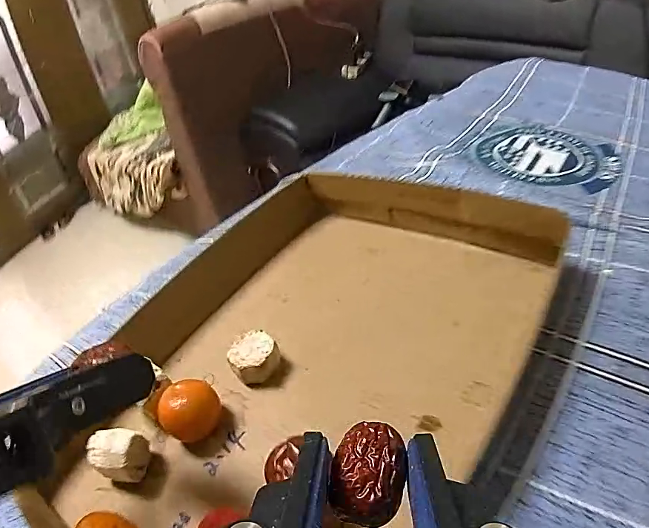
(1) which is nearer, the spot at pixel column 133, row 302 or the spot at pixel column 294, row 151
Solution: That's the spot at pixel column 133, row 302.
(2) What's the camera's distance to the spot at pixel column 449, row 216? Roughly is fine.
Solution: Depth: 0.3m.
(3) Estimate how far the spot at pixel column 76, row 229 lies from the spot at pixel column 294, row 151 in the physical scene. Roughly is fine.
Solution: Around 1.9m.
(4) depth from camera for the spot at pixel column 240, row 461
Roughly is fine.
Solution: Maybe 0.2m.
(5) camera to the spot at pixel column 76, row 229 distance pls
Roughly is fine.
Solution: Around 2.6m.
(6) How far does the spot at pixel column 30, row 202 lie from the point of view of this shot? Roughly is fine.
Solution: Looks like 2.7m.
